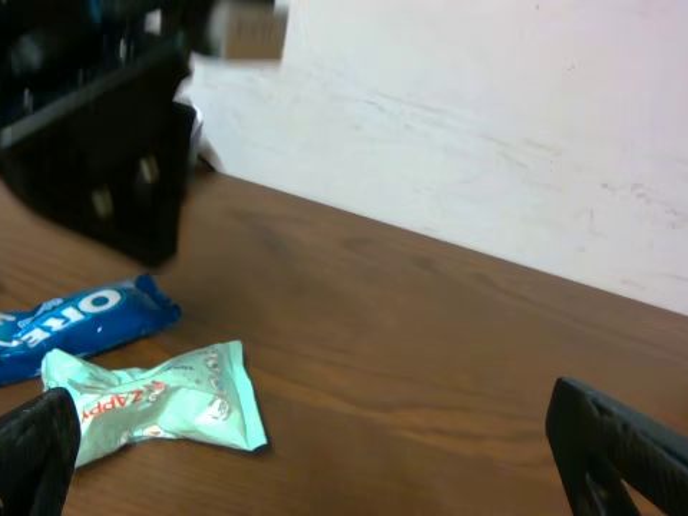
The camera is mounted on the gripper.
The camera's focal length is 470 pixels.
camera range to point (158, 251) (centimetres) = 20.1
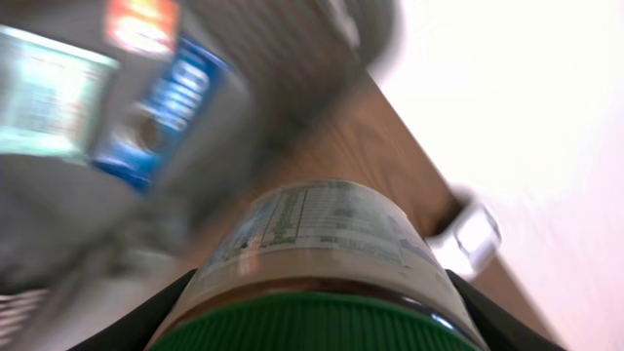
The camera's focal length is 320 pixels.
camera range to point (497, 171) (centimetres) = 56.2
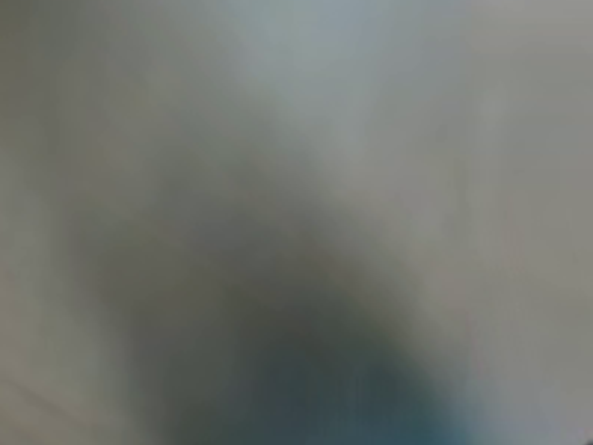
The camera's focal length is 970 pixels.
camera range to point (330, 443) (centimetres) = 22.6
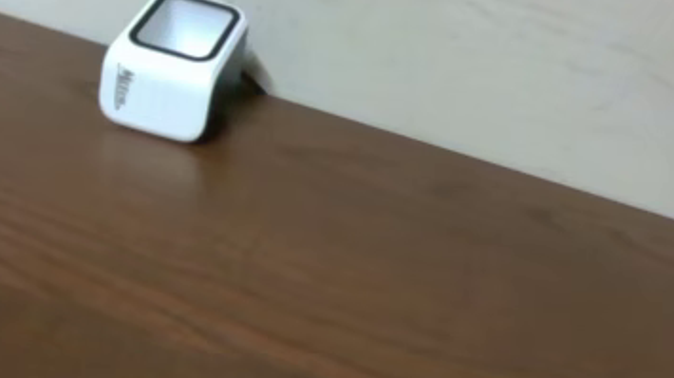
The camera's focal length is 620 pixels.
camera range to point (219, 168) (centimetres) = 49.0
